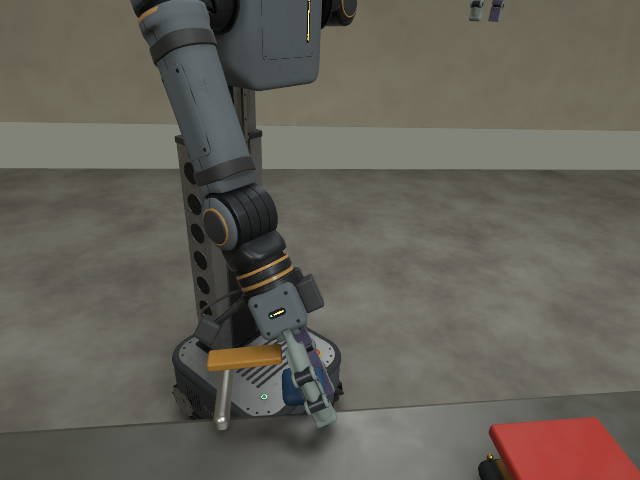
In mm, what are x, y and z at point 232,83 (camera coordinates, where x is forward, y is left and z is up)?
(873, 179, 320)

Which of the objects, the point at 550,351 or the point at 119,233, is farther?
the point at 119,233

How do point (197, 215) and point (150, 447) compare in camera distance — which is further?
point (197, 215)

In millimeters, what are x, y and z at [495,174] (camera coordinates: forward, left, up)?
(3762, -1549, 578)

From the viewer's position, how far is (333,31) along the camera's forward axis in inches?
177.03

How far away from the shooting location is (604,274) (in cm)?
237.3

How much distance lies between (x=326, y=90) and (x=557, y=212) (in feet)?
9.135

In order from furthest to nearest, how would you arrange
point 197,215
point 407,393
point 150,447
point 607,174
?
point 607,174, point 407,393, point 197,215, point 150,447

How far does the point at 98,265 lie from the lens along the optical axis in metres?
2.236

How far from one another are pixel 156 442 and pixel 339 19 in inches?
37.08

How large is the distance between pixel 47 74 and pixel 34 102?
34.7cm

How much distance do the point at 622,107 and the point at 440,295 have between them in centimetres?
484.2

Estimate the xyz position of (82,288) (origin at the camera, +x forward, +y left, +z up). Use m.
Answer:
(2.057, 1.146, -0.234)

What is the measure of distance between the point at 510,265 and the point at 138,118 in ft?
13.492

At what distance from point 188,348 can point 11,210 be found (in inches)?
84.29

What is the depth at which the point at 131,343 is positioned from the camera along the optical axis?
1746mm

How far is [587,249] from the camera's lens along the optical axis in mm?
2620

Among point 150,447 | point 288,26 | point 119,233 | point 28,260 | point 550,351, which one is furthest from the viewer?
point 119,233

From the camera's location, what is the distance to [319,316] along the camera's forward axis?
6.391ft

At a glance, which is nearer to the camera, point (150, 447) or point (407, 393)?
point (150, 447)

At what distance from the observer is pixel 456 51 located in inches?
186.38

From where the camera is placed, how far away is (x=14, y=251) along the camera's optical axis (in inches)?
91.37

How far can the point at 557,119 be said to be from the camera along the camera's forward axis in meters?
5.257
